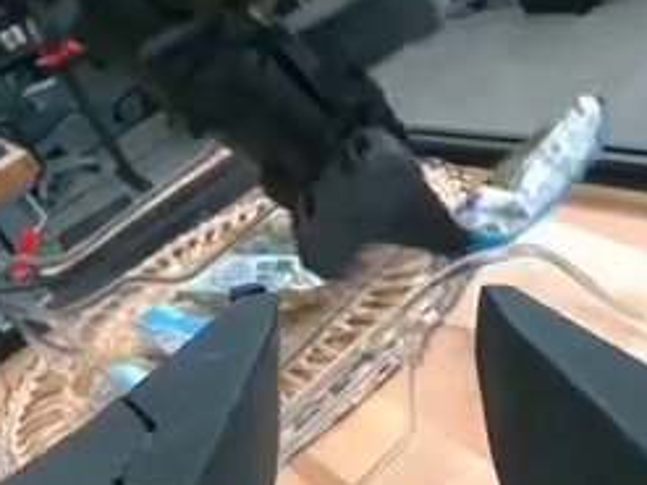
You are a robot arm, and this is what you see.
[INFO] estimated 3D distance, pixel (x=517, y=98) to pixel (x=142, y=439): 128 inches
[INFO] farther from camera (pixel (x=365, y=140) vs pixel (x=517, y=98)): pixel (x=517, y=98)
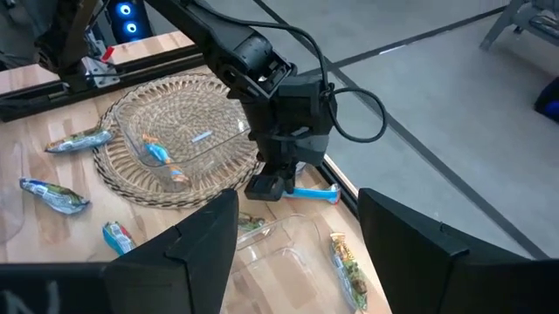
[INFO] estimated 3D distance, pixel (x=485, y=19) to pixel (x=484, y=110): 61 inches
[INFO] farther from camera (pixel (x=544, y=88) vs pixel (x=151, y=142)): pixel (x=544, y=88)
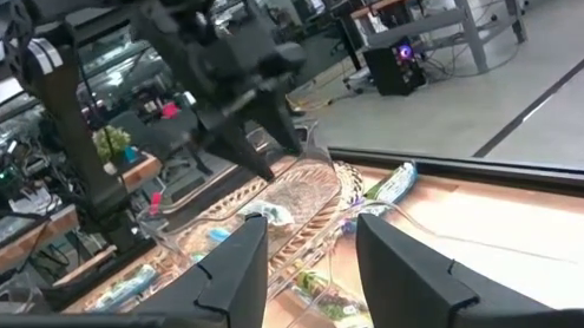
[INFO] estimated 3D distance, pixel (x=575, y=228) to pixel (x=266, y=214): 14 inches
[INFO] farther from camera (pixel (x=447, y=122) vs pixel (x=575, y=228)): pixel (x=447, y=122)
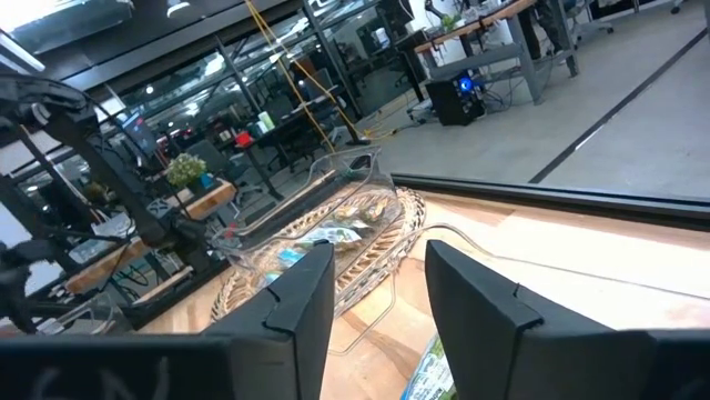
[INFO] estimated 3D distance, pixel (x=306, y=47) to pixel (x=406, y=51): 58 inches
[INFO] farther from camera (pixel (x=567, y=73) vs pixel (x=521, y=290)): pixel (x=567, y=73)
